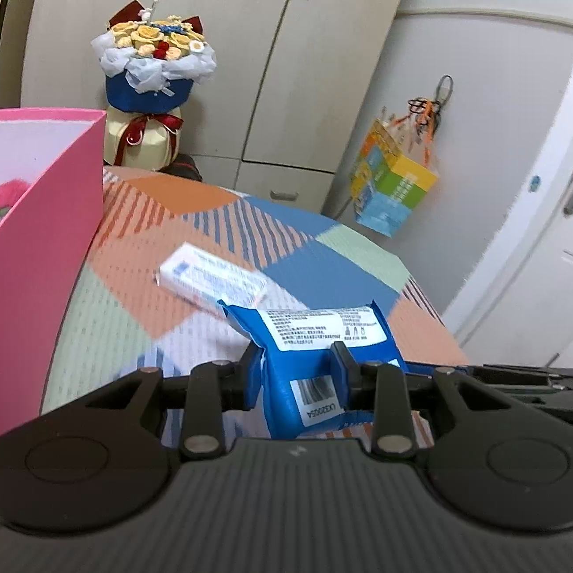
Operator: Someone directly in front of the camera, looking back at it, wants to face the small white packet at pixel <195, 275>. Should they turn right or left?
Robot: right
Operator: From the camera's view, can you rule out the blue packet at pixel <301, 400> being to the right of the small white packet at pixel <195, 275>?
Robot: no
